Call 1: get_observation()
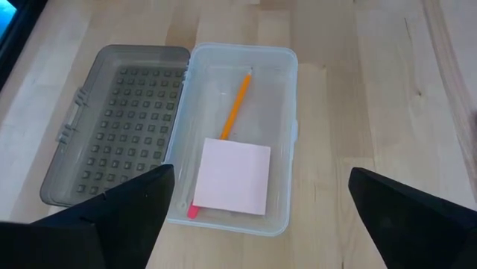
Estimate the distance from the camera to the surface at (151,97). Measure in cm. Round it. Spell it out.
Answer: Thirty-three centimetres
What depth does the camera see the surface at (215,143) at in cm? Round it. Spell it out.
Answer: Twenty-eight centimetres
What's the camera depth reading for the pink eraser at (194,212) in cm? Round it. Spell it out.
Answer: Twenty-six centimetres
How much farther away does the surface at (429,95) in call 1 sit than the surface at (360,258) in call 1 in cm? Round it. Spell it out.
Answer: Six centimetres
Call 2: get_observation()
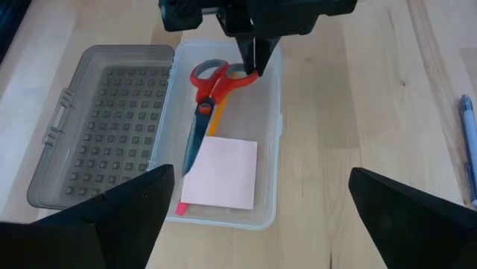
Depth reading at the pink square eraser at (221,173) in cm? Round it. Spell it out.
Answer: Twenty-seven centimetres
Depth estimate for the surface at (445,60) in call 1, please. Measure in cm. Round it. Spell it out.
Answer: Thirty-one centimetres
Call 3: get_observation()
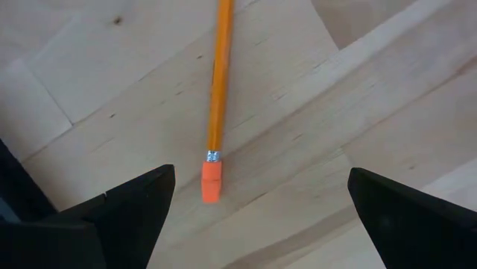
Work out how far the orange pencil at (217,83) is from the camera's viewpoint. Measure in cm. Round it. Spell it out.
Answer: Thirteen centimetres
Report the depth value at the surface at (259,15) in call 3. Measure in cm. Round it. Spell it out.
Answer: Thirteen centimetres
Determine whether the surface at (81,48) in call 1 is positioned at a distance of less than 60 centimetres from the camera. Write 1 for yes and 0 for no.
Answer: 1
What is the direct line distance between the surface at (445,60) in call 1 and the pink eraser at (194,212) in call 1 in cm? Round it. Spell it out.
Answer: Thirty-seven centimetres
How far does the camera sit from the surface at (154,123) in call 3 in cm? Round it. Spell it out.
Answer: Fourteen centimetres
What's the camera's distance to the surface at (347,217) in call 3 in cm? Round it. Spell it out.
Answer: Fourteen centimetres
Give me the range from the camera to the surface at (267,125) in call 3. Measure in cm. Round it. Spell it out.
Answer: Fourteen centimetres
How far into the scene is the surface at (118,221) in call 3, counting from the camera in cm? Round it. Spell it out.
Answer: Seven centimetres
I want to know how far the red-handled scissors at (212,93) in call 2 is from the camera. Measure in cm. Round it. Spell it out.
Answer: Twenty-five centimetres
